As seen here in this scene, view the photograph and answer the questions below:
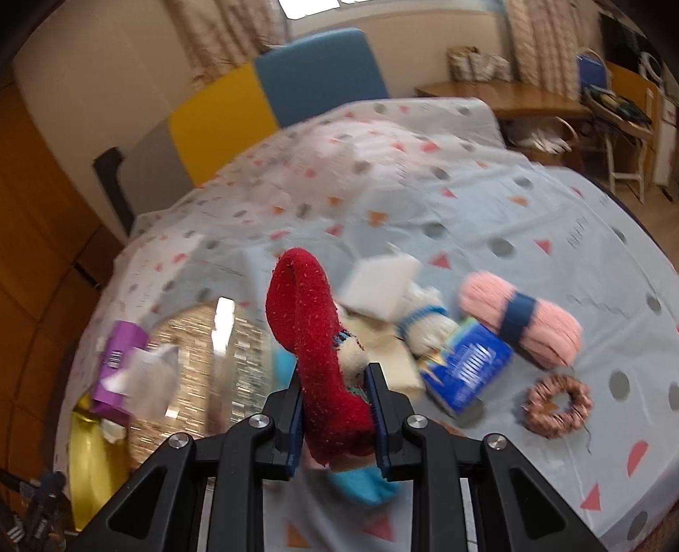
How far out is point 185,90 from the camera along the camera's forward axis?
0.815 meters

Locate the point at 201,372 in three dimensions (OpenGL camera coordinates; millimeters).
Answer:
(-108, -73, -178)

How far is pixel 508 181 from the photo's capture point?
0.361 meters

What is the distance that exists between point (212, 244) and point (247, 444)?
1.831ft

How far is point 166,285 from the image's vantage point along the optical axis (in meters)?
0.491

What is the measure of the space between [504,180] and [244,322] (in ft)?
1.437

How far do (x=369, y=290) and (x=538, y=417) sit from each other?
18.8 centimetres

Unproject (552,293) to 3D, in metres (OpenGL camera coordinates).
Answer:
(0.233, -0.013, -0.224)

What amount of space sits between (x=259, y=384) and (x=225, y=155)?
33.80 inches

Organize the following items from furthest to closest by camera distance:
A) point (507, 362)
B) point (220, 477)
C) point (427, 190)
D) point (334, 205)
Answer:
point (334, 205) > point (427, 190) > point (507, 362) > point (220, 477)

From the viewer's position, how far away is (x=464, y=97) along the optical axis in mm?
675

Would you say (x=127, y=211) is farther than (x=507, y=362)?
Yes

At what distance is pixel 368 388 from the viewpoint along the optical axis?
93 mm

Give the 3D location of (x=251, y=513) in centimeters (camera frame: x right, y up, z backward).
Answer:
(-1.8, -4.9, -3.7)

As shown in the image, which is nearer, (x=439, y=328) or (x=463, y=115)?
(x=439, y=328)

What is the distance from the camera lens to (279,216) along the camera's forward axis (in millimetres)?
532

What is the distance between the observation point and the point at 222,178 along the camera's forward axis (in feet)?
2.679

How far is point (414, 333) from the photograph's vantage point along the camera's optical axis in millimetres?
220

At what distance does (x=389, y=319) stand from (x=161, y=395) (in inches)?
7.44

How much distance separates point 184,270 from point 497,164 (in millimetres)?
661

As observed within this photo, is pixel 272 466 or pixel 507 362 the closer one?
pixel 272 466

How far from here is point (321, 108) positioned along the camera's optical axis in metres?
0.743

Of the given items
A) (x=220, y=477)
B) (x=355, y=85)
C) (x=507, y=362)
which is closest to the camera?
(x=220, y=477)
